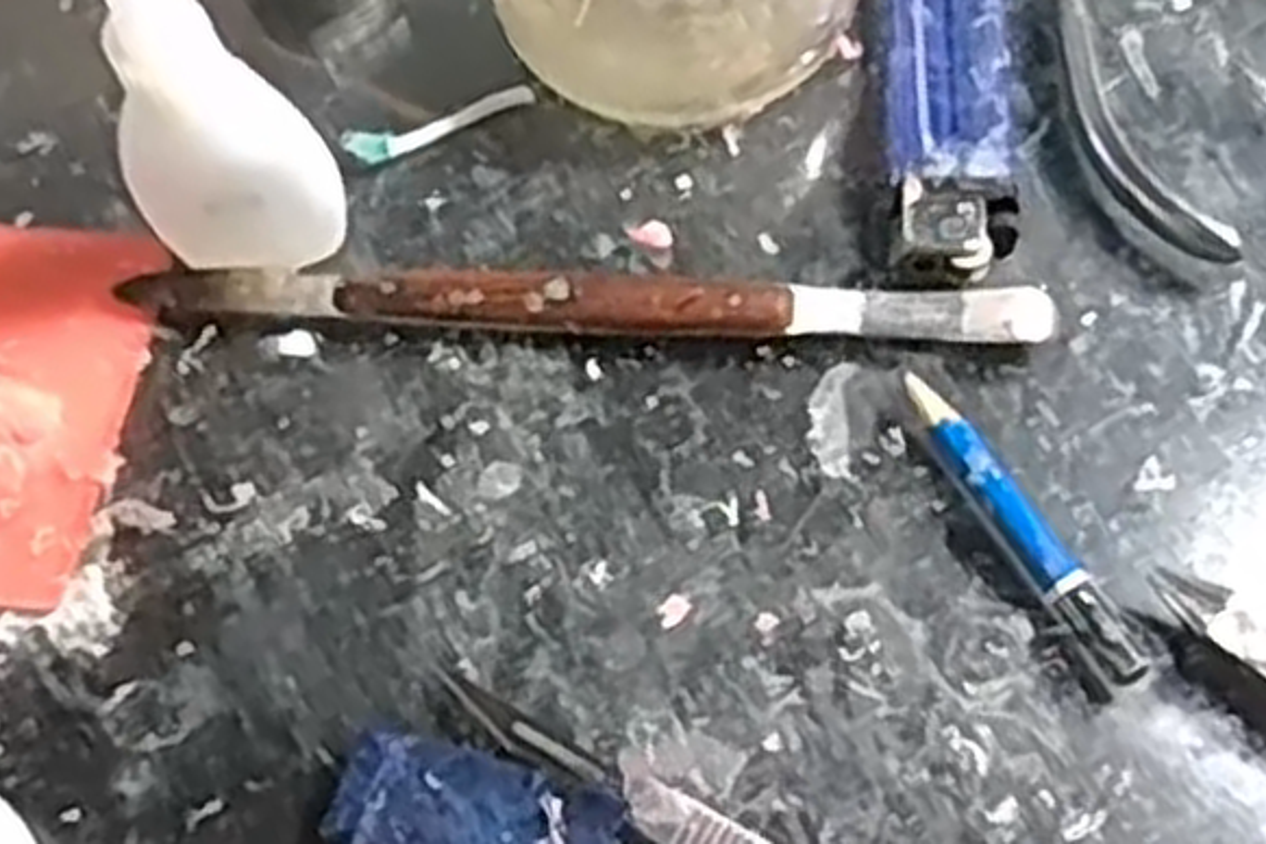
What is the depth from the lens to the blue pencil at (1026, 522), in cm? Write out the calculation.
Opposite edges: (905, 372), (1133, 683)
Actual size across the view ≈ 6.7 cm
Size in pixels = √((1133 − 905)² + (683 − 372)²) = 386 px
Focal length ≈ 1550 px
Depth = focal length × actual size ÷ size in pixels = 1550 × 6.7 ÷ 386 = 26.9 cm
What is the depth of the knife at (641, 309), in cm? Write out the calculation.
Opposite edges: (120, 298), (1059, 309)
Actual size across the view ≈ 17.6 cm
Size in pixels = √((1059 − 120)² + (309 − 298)²) = 939 px
Depth = focal length × actual size ÷ size in pixels = 1550 × 17.6 ÷ 939 = 29.1 cm
